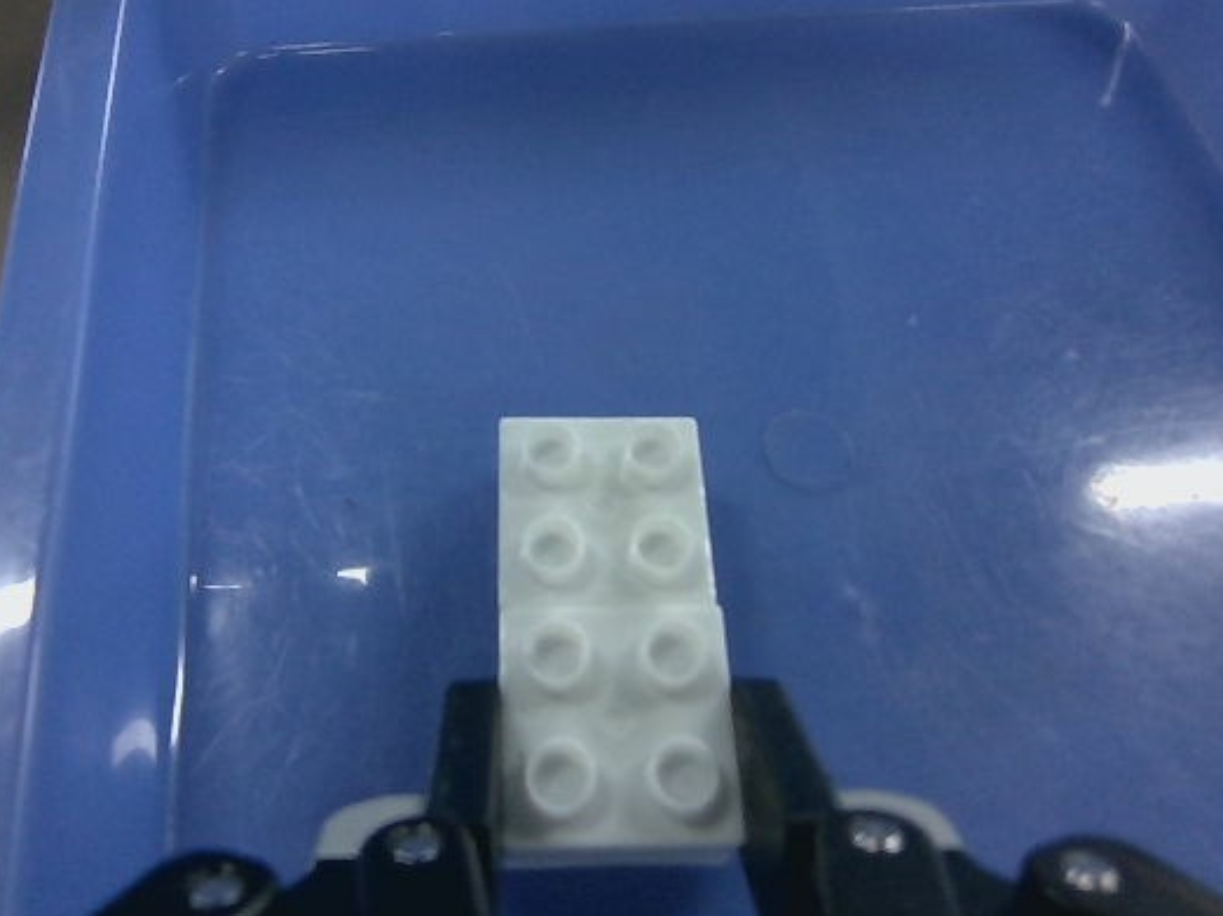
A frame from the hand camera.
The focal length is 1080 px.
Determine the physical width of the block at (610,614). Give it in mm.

32

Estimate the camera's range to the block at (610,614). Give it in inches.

6.1

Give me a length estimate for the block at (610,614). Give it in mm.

65

